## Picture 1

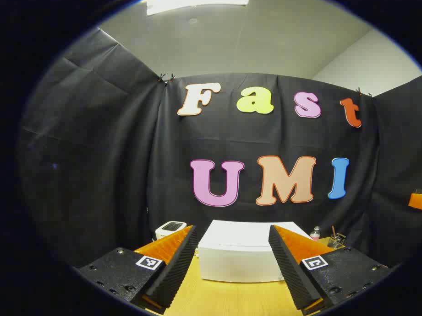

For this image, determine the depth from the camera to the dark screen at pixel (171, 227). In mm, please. 693 mm
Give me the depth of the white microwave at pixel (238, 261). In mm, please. 333 mm
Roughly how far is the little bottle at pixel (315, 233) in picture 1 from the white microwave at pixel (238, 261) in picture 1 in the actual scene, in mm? 552 mm
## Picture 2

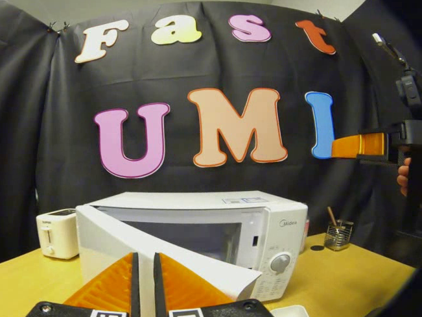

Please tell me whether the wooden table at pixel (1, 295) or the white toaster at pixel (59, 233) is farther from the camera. the white toaster
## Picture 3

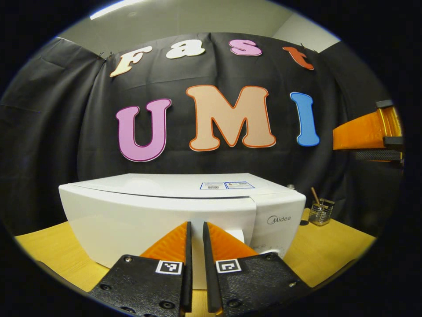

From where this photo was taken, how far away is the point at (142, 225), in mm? 133 mm
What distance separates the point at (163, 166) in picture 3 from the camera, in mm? 535 mm
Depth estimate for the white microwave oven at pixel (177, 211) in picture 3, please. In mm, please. 133 mm
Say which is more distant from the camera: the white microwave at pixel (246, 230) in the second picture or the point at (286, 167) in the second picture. the point at (286, 167) in the second picture
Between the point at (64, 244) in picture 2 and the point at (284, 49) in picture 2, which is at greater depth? the point at (284, 49) in picture 2
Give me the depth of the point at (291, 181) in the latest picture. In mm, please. 529 mm
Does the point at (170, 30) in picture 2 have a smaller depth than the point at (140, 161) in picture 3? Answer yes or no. no
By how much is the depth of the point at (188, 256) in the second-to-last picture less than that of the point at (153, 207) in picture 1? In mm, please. 716 mm
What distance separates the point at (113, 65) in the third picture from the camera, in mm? 595 mm
